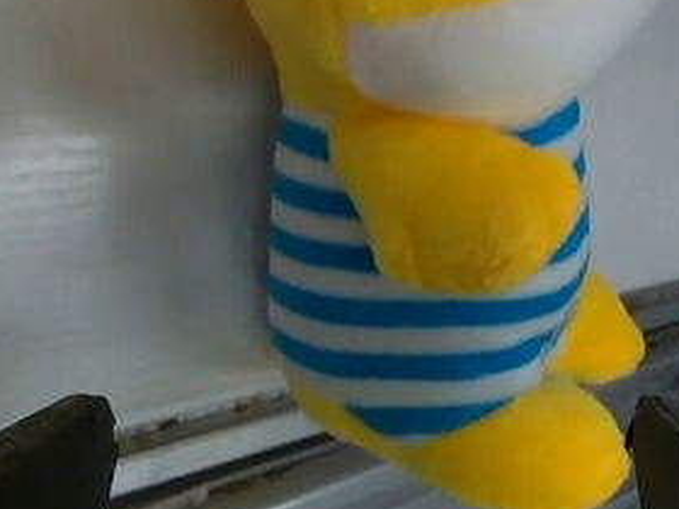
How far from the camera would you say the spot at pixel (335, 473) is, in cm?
27.7 centimeters.
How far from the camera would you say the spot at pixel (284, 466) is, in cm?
26.2 centimeters.
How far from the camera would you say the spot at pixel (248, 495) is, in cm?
25.6 centimeters.
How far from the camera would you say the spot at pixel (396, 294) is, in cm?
18.8 centimeters.
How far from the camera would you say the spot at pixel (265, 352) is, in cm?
24.6 centimeters.
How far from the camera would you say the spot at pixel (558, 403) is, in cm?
19.6 centimeters.
